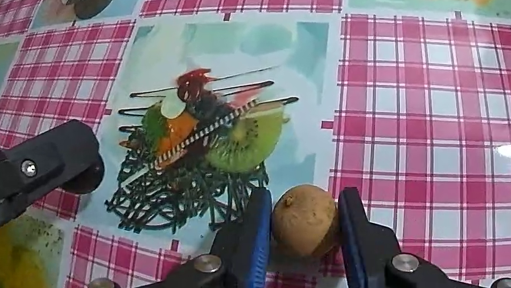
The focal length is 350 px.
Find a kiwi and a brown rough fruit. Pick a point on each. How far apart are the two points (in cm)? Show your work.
Kiwi: pixel (252, 137), depth ≈ 14.7 cm
Brown rough fruit: pixel (303, 221), depth ≈ 10.7 cm
Gap across the image ≈ 3.2 cm
Depth gap = 14.7 - 10.7 = 4.0 cm
Total distance = sqrt(gap across the image^2 + depth gap^2) = sqrt(3.2^2 + 4.0^2) = 5.1 cm
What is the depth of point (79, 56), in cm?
18.7
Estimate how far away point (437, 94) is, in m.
0.144
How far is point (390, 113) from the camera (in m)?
0.143
